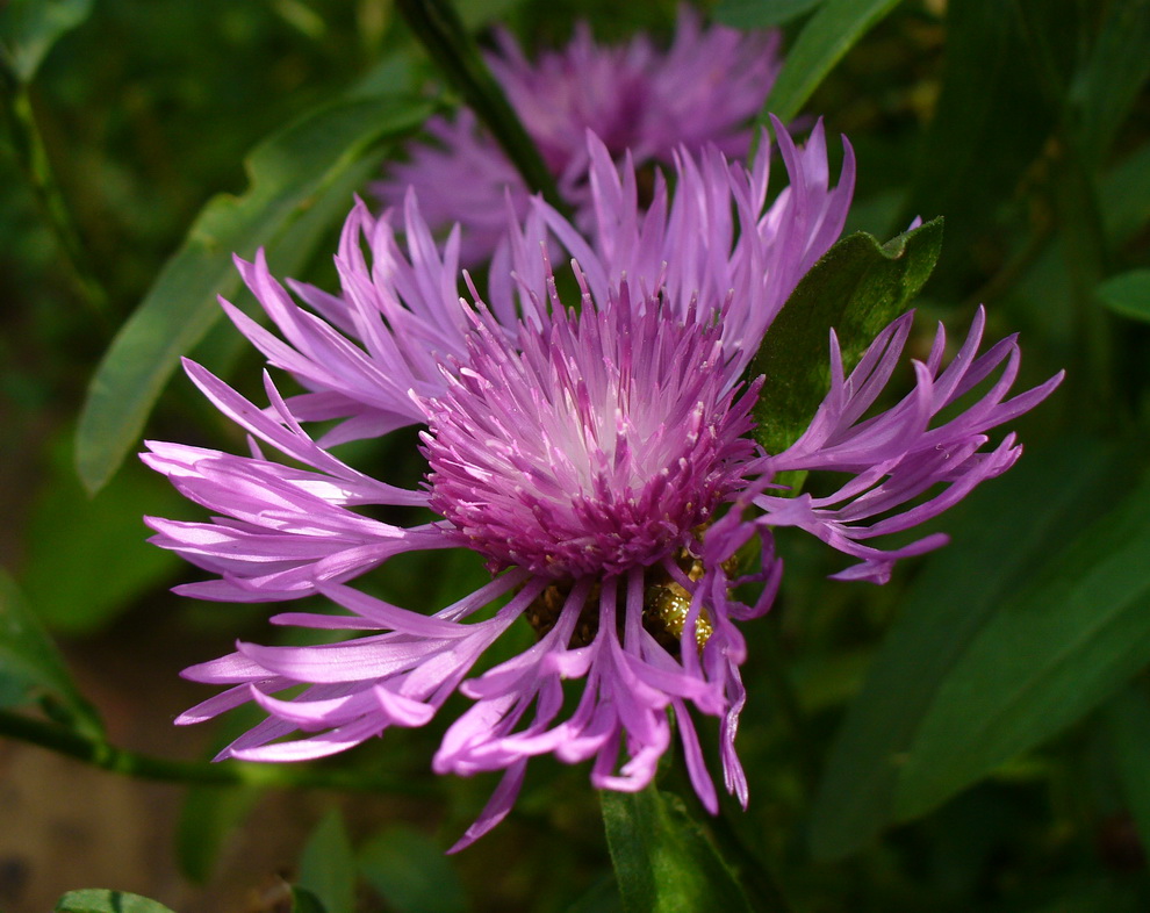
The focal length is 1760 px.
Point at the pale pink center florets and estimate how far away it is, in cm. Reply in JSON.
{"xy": [587, 440], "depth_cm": 9.4}
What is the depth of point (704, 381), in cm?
9.2
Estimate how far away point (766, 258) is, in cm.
9.5
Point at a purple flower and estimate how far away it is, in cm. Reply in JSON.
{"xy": [562, 473], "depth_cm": 9.3}
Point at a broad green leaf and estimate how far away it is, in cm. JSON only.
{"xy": [950, 626], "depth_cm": 11.1}
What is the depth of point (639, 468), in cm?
9.2
